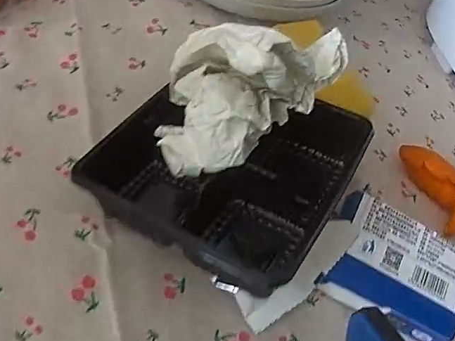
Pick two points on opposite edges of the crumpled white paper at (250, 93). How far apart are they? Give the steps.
Real size ≈ 6.2 cm
Edges: (247, 158), (255, 26)
Size in pixels = √((255 - 247)² + (158 - 26)²) = 132 px
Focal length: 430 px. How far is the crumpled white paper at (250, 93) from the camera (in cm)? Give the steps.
Depth = focal length · real size / size in pixels = 430 · 6.2 / 132 = 20.2 cm
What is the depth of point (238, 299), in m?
0.214
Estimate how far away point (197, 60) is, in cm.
20.9
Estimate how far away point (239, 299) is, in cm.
21.2
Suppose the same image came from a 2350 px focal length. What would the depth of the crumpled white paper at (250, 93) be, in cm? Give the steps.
Depth = focal length · real size / size in pixels = 2350 · 6.2 / 132 = 110.4 cm
